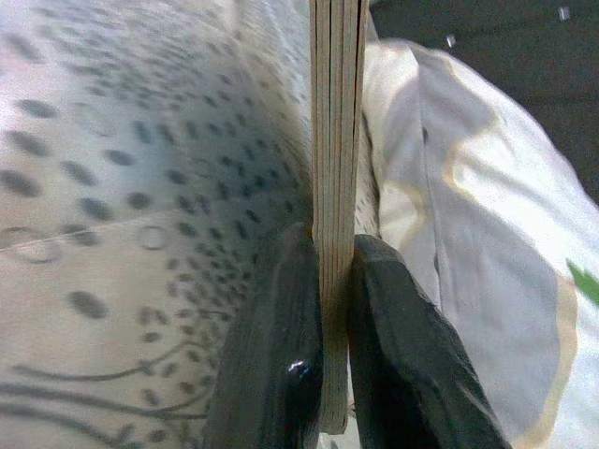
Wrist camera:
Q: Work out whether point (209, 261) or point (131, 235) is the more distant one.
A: point (209, 261)
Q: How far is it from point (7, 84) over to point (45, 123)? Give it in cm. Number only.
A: 1.2
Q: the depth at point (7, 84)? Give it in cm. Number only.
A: 9.5
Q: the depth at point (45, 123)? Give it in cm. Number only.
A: 9.9
